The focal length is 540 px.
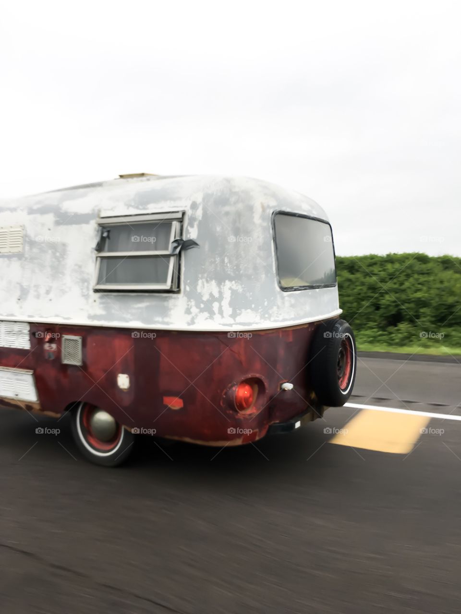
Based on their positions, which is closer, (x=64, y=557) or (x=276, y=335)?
(x=64, y=557)

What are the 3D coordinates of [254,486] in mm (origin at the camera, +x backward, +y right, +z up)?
(-4340, 192, -1449)

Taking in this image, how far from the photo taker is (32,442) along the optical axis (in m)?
5.45

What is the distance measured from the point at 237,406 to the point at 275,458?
1.21m

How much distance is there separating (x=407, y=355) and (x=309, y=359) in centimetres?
625

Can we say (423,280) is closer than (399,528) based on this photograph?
No

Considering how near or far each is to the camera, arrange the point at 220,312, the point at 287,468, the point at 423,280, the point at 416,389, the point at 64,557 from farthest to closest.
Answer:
the point at 423,280 → the point at 416,389 → the point at 287,468 → the point at 220,312 → the point at 64,557

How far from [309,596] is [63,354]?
278 centimetres

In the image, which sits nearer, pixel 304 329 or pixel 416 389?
pixel 304 329

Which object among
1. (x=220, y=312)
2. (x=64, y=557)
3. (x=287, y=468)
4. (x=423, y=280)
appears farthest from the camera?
(x=423, y=280)

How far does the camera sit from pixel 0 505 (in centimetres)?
400

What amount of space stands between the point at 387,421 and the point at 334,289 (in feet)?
5.70

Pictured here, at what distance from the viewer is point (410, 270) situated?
11688mm

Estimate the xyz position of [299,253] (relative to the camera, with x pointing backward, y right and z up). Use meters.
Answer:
(-4.72, 0.61, 0.47)

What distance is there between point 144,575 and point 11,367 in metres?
2.62

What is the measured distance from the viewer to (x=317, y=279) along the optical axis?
5.03 m

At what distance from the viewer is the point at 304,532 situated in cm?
359

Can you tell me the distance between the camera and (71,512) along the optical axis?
3910mm

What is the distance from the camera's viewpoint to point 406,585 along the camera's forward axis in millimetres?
2996

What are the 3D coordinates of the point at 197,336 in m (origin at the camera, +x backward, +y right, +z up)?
(-3.99, -0.24, -0.22)

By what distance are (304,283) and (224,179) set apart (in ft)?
3.93

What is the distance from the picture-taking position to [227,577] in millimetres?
3084

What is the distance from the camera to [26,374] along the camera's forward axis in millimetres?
4875
